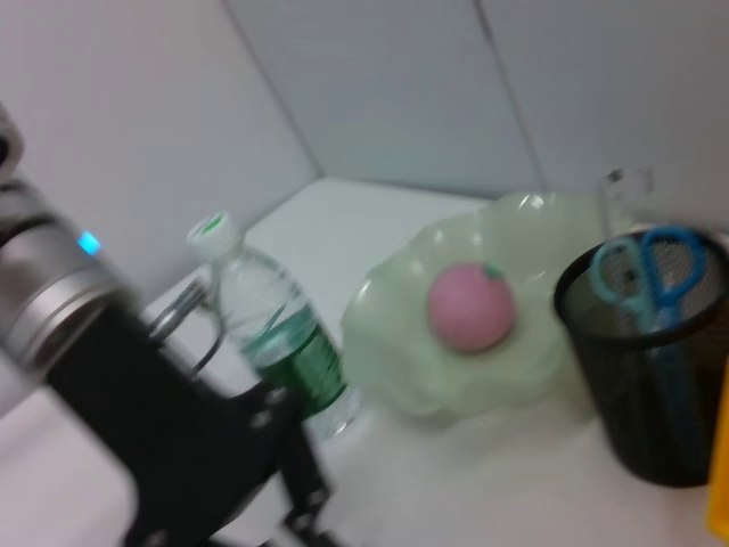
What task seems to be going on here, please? A gripper handling tabletop items
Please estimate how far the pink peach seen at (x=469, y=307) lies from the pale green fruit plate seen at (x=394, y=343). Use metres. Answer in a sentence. The pale green fruit plate seen at (x=394, y=343) lies at a distance from the pink peach seen at (x=469, y=307) of about 0.08 m.
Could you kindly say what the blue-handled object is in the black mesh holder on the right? A pair of scissors
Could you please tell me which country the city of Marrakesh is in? Marrakesh is in Morocco.
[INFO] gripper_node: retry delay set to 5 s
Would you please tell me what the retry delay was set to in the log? 5 s
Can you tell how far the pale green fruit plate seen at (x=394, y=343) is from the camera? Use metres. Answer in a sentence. Relative to the camera, the pale green fruit plate seen at (x=394, y=343) sits at a depth of 0.52 m.
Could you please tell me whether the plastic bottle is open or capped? Capped
